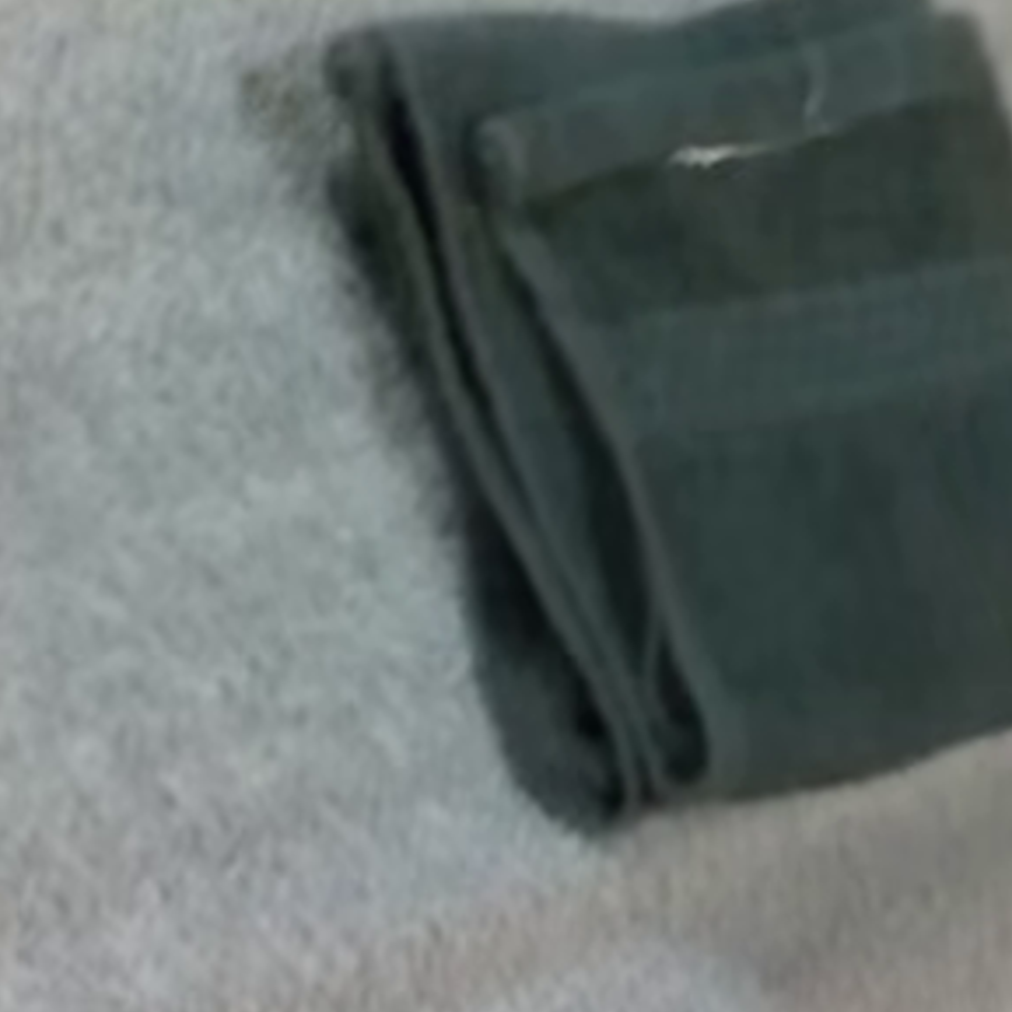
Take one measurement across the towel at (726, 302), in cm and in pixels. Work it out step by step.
Physical size ≈ 14.4 cm
Edges: (645, 27), (866, 776)
Size in pixels = √((866 - 645)² + (776 - 27)²) = 781 px
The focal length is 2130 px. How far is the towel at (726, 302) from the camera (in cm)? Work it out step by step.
Depth = focal length × physical size / size in pixels = 2130 × 14.4 / 781 = 39.3 cm
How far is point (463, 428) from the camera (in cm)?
34.9
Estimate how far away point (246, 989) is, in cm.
30.8
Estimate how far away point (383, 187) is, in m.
0.35
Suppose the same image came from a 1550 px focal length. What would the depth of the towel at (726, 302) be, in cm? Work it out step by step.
Depth = focal length × physical size / size in pixels = 1550 × 14.4 / 781 = 28.6 cm
